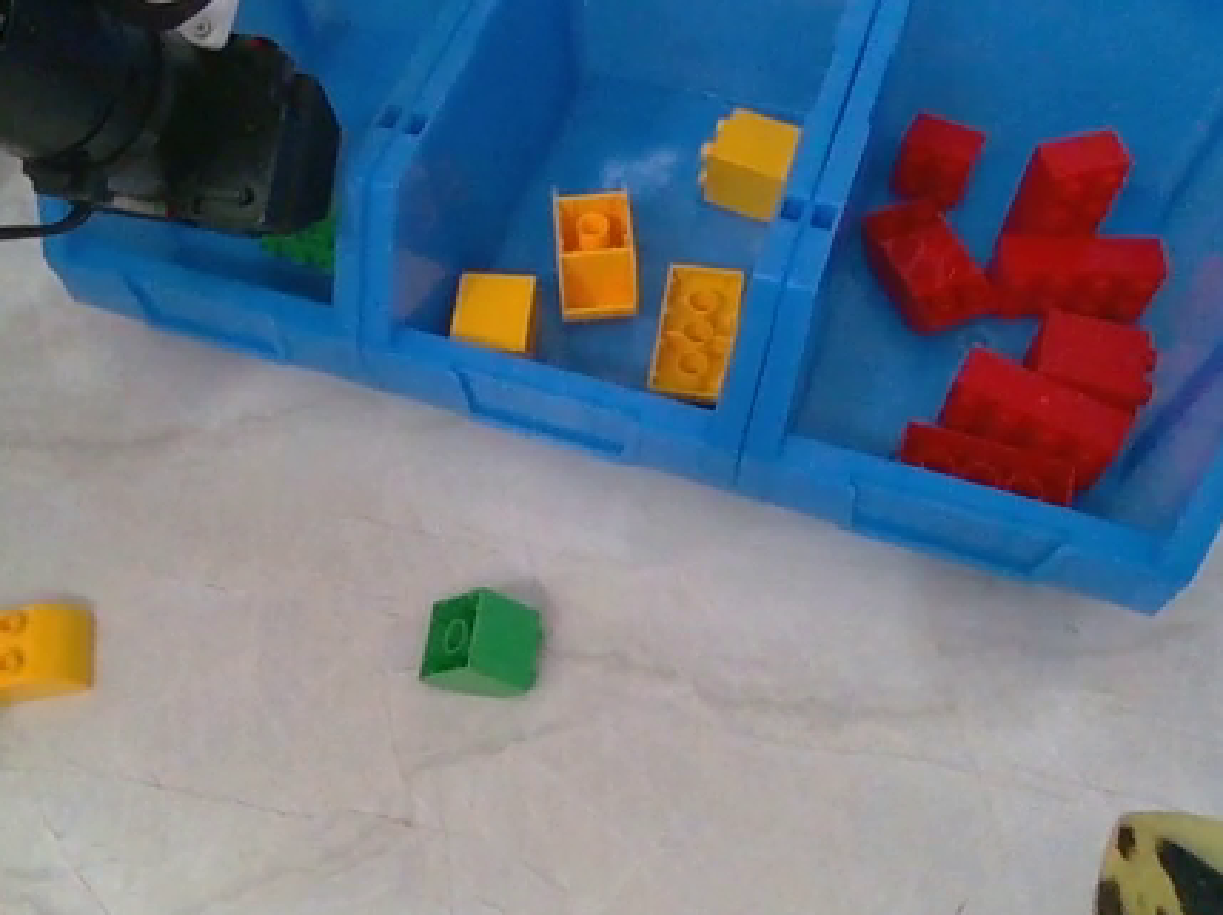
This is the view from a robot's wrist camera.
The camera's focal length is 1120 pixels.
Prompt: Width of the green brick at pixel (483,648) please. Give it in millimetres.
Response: About 42 millimetres

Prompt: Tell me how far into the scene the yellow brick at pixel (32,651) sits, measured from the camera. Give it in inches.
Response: About 16.8 inches

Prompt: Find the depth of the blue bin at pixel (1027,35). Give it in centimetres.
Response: About 45.6 centimetres

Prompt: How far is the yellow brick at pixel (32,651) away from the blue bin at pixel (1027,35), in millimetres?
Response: About 466 millimetres

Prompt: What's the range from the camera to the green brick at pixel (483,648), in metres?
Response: About 0.401 metres

